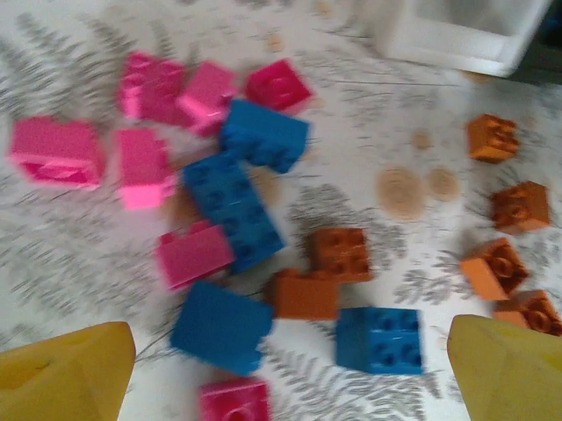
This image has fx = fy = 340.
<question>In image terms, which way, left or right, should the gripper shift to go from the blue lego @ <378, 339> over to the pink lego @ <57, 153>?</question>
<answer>left</answer>
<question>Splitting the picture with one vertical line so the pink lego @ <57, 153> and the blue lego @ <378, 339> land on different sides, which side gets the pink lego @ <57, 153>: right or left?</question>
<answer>left</answer>
